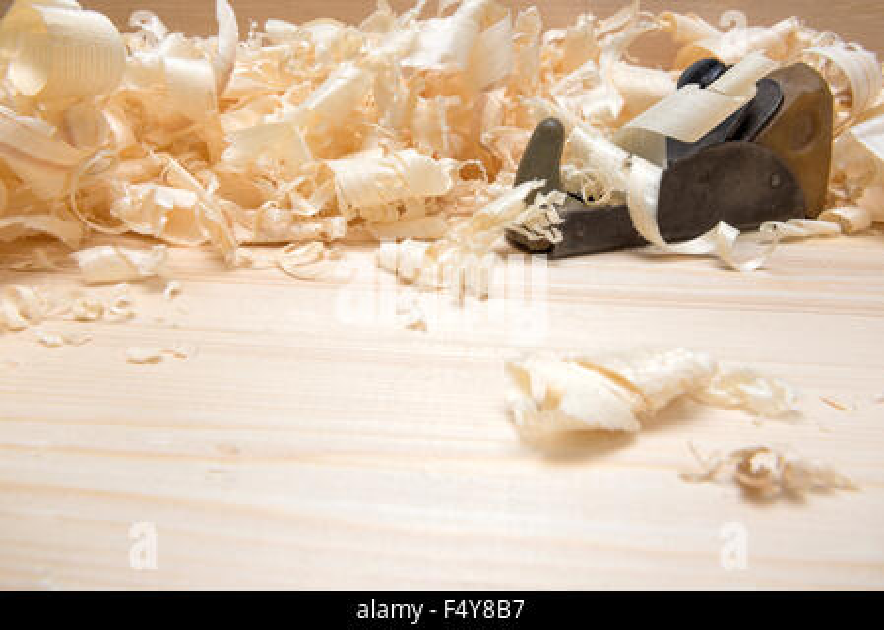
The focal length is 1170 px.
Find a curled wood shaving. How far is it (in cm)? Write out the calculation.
Pixel: (631, 390)
Edge pixels: (508, 394), (788, 386)
Span in pixels = √((788 - 508)² + (394 - 386)²) = 280 px
Physical span ≈ 11.9 cm
Distance from the camera = focal length · physical span / span in pixels = 1170 · 11.9 / 280 = 49.7 cm
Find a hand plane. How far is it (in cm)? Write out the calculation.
Pixel: (703, 170)
Edge pixels: (506, 233), (829, 130)
Span in pixels = √((829 - 506)² + (233 - 130)²) = 339 px
Physical span ≈ 19.8 cm
Distance from the camera = focal length · physical span / span in pixels = 1170 · 19.8 / 339 = 68.3 cm
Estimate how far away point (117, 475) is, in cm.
46.7
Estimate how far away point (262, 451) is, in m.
0.480
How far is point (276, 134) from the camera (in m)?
0.686
